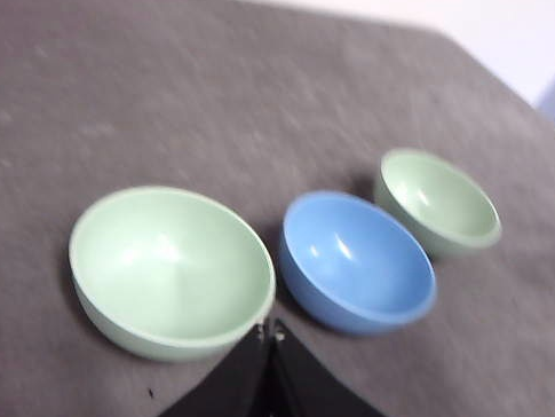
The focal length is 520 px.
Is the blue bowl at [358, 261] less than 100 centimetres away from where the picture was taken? Yes.
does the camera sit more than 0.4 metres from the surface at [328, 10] Yes.
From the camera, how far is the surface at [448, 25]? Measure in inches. 45.4
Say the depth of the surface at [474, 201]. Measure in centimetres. 58.4
